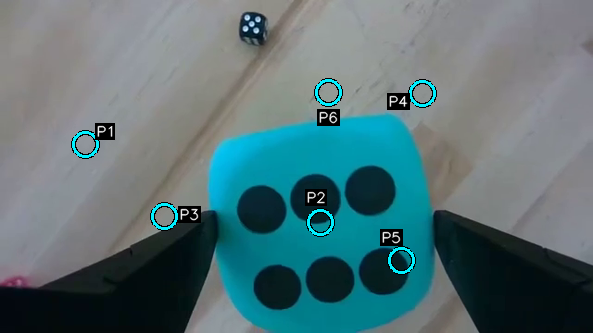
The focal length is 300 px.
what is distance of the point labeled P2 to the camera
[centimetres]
~10.3 centimeters.

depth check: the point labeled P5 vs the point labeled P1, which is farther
The point labeled P1.

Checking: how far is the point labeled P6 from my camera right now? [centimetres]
~17.8 centimeters.

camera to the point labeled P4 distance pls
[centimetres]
~17.8 centimeters.

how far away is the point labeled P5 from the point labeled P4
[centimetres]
~11.3 centimeters.

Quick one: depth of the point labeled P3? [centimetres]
~18.6 centimeters.

